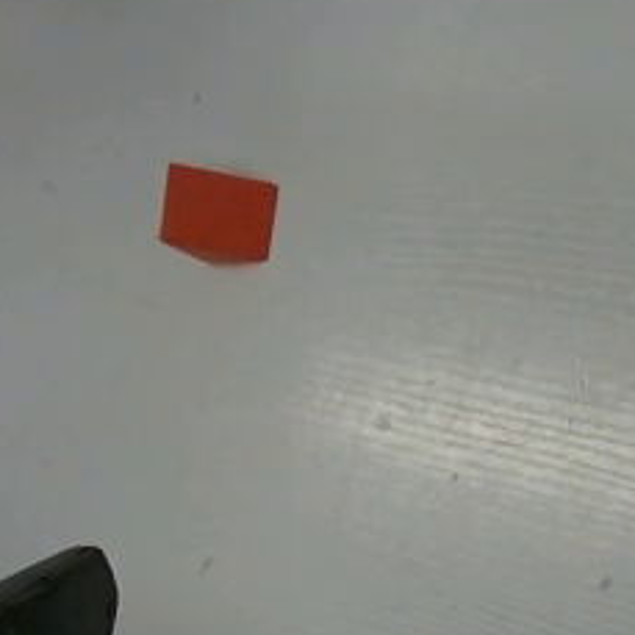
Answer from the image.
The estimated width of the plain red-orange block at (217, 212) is 1.5 inches.
